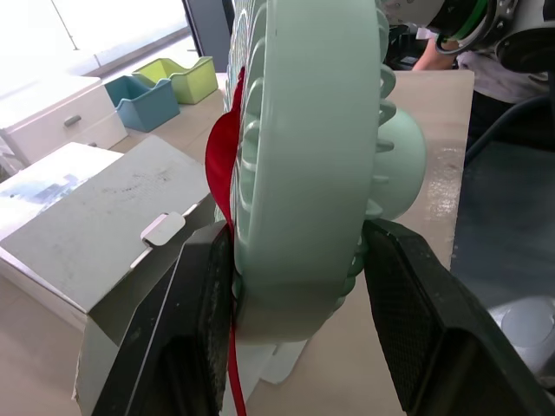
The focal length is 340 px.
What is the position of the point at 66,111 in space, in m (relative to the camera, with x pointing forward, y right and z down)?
(0.508, -0.318, -0.142)

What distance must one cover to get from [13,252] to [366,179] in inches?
9.81

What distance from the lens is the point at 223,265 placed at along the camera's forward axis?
74mm

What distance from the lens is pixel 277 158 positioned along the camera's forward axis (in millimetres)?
64

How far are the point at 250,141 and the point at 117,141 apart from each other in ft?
1.933

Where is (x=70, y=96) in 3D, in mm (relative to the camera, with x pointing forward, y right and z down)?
(514, -315, -166)

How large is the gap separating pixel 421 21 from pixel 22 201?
0.399 m

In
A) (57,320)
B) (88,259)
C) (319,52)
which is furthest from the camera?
(57,320)

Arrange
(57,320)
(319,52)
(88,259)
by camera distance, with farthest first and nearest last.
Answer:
(57,320) > (88,259) > (319,52)

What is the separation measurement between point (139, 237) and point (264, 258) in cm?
20.4

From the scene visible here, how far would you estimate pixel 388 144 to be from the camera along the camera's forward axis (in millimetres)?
68

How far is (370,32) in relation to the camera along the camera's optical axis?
64mm

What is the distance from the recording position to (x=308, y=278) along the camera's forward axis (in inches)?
2.84

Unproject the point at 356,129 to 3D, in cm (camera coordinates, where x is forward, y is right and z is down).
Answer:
(6.2, 1.4, -1.4)

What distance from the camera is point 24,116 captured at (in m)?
0.467

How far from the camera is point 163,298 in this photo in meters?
0.061

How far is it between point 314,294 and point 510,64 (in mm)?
342

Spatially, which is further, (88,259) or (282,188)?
(88,259)

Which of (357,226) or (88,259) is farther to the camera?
(88,259)

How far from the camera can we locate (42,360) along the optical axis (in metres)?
0.279

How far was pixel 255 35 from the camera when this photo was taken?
7.5 centimetres

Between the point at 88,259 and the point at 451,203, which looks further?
the point at 451,203

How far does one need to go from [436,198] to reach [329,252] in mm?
333
